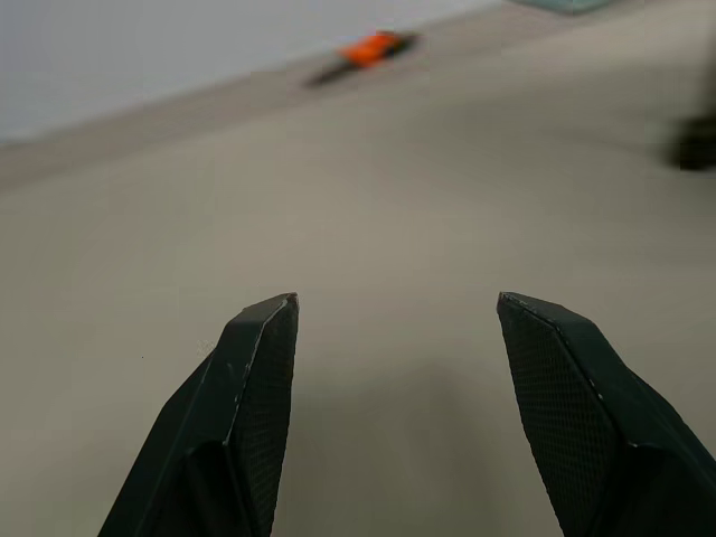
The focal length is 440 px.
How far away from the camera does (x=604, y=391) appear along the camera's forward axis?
0.06 m

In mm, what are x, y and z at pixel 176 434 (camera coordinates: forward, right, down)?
(61, -25, 23)

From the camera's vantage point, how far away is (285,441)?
0.08m

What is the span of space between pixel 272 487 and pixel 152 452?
0.074 ft

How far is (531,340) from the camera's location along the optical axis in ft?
0.28

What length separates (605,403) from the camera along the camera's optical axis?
6.2 cm

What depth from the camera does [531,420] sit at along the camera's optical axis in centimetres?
8.4

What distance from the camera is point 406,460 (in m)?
0.09

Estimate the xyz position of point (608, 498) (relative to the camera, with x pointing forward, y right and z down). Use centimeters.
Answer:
(6.2, 3.5, 3.3)

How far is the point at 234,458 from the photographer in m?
0.06

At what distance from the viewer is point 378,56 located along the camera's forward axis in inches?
18.86

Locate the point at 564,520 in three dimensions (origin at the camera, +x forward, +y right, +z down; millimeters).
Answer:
(71, 34, 41)

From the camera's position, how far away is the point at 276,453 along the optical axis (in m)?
0.08
